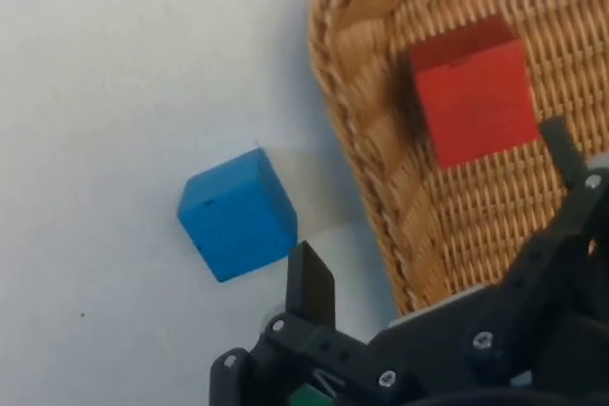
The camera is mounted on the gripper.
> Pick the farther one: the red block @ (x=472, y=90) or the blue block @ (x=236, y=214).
The blue block.
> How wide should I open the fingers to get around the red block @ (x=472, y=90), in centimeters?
About 4.9 cm.
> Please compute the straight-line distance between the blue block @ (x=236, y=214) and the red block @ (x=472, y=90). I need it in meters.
About 0.138 m.
